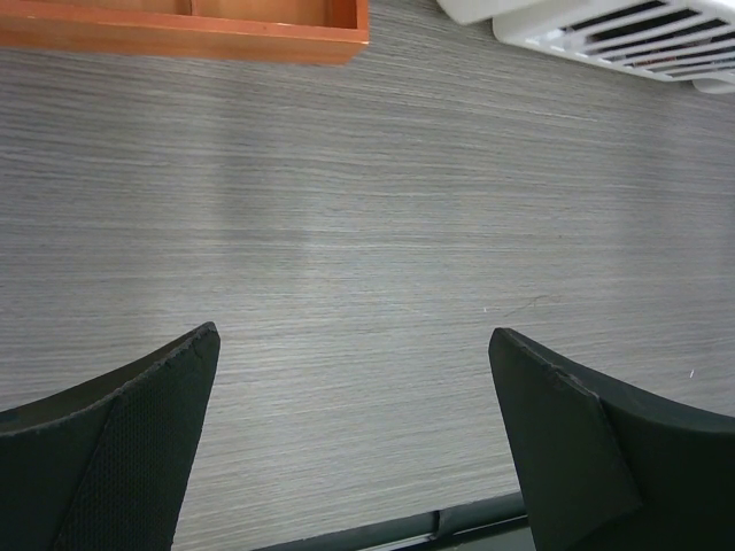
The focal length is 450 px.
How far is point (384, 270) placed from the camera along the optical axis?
32.4cm

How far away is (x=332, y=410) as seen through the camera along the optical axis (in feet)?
1.074

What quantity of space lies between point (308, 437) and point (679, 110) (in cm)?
42.8

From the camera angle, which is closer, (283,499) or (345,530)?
(283,499)

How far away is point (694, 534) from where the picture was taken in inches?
2.58

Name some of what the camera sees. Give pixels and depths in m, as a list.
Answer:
- orange compartment tray (184, 29): 0.212 m

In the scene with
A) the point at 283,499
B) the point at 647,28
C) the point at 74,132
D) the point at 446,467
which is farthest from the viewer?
the point at 446,467

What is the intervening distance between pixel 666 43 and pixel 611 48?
0.109 ft

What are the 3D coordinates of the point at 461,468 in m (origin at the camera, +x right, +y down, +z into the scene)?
(0.078, 0.162, 0.380)

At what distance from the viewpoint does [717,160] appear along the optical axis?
0.434 metres

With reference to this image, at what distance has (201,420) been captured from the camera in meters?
0.133

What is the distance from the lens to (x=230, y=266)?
0.284m

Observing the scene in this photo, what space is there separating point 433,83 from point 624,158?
0.641 ft

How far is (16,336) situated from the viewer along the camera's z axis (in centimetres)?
24.9

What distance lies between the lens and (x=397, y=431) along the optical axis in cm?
35.1

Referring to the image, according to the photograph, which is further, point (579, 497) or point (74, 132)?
point (74, 132)

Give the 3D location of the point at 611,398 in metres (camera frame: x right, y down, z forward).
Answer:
(0.047, 0.023, 0.086)
